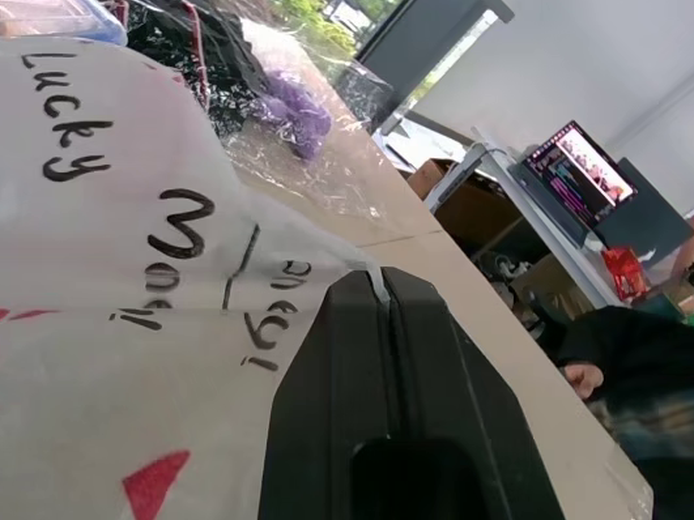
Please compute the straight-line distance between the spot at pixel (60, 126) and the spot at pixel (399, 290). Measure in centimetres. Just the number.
8.6

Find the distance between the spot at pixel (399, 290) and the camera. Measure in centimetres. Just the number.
8.6

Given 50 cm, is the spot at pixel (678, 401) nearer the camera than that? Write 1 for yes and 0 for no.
0

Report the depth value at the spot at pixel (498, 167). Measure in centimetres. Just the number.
142.0

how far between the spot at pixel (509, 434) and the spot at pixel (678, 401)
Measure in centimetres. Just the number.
106.5

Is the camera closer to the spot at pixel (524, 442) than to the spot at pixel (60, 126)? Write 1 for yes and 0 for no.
1

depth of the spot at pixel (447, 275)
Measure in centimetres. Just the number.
58.3

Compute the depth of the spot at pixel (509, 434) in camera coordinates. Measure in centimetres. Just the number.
6.3

